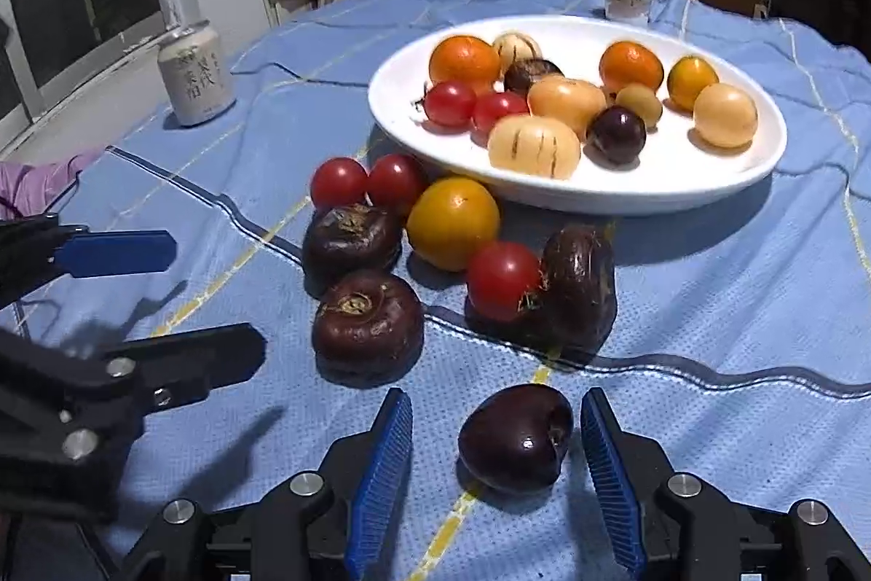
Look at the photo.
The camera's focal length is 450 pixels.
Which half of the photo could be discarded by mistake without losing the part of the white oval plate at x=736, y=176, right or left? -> left
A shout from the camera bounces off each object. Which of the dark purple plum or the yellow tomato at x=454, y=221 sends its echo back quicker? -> the dark purple plum
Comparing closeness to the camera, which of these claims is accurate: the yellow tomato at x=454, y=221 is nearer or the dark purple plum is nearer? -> the dark purple plum is nearer
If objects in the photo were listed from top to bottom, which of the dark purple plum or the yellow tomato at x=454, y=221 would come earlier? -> the yellow tomato
